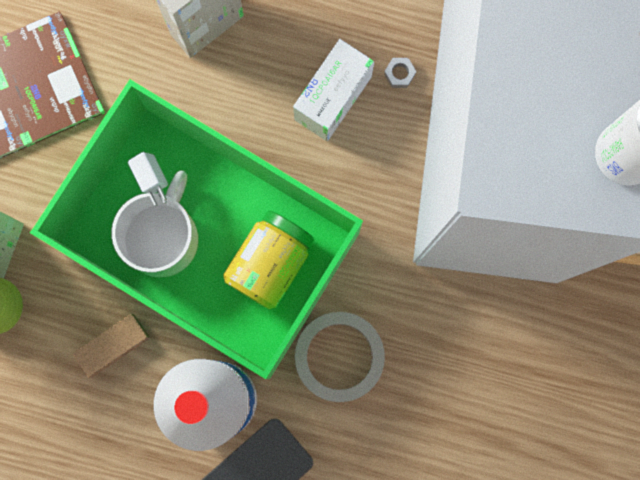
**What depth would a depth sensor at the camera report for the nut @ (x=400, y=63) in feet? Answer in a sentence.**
It's about 4.6 ft away.

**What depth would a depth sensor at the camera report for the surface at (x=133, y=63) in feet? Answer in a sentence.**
It's about 4.6 ft away.

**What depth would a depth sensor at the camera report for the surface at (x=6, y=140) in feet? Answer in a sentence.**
It's about 4.5 ft away.

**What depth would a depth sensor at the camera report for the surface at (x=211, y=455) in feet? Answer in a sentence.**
It's about 4.4 ft away.

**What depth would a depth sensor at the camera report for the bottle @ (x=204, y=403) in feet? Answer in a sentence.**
It's about 3.5 ft away.

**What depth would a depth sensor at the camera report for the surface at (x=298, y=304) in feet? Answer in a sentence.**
It's about 4.5 ft away.

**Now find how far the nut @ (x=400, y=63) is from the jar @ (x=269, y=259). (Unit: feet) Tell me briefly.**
About 1.0 ft, straight-line.

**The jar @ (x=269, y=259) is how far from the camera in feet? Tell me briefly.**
Close to 4.3 ft.

